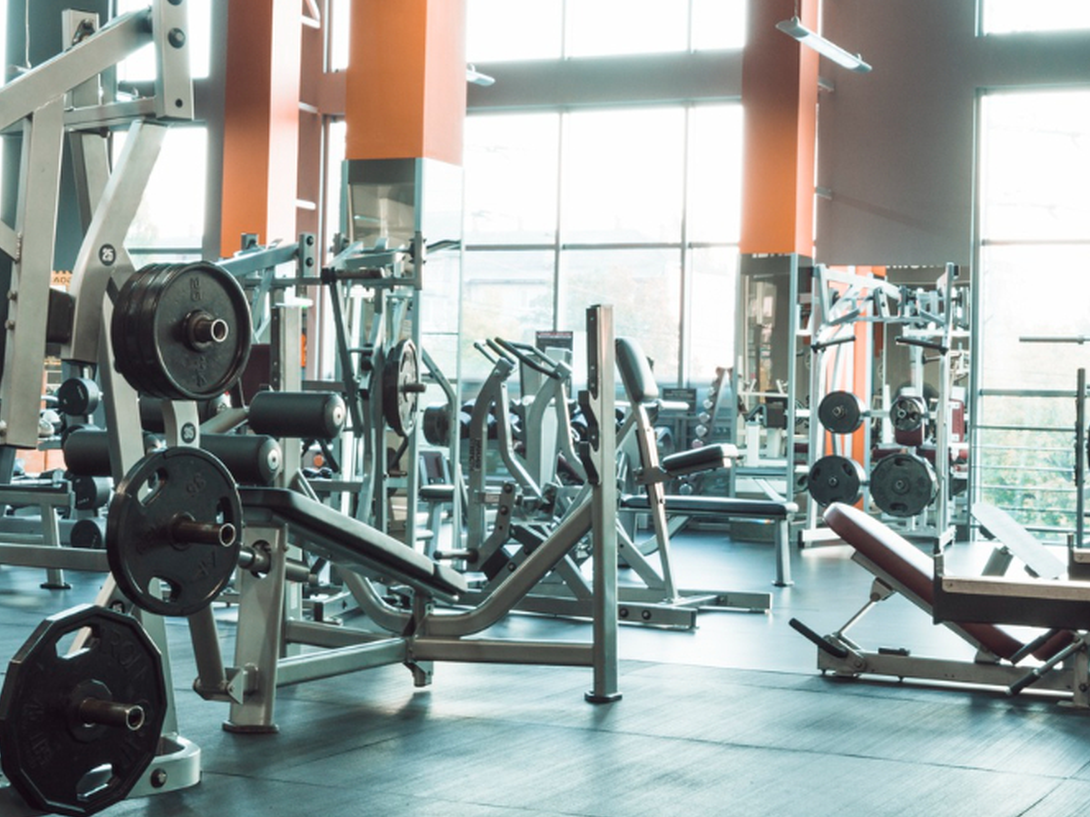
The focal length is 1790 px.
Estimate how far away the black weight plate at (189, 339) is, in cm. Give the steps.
Edges: (109, 333), (250, 332)
Actual span ≈ 28.7 cm
Span in pixels = sqrt((250 - 109)^2 + (333 - 332)^2) = 141 px
Distance = focal length * actual span / span in pixels = 1790 * 28.7 / 141 = 364.3 cm
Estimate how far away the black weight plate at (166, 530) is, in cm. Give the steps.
Edges: (173, 447), (173, 616)
Actual span ≈ 35.5 cm
Span in pixels = 616 - 447 = 169 px
Distance = focal length * actual span / span in pixels = 1790 * 35.5 / 169 = 376.0 cm
